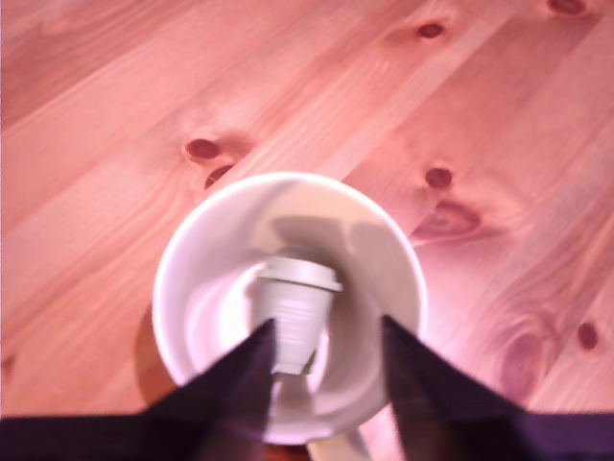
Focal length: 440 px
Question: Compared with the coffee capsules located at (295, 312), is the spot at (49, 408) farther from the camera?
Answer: Yes

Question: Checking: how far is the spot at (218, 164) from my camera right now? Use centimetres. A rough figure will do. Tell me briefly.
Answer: The depth of the spot at (218, 164) is 23 cm.

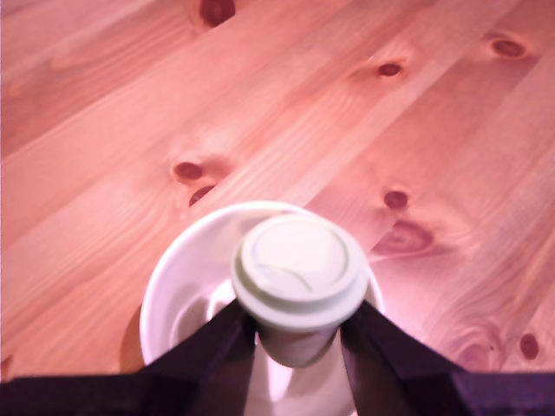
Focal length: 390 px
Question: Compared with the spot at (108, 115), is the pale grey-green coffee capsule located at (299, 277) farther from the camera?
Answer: No

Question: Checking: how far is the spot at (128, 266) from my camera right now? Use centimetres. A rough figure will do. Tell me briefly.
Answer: The depth of the spot at (128, 266) is 21 cm.

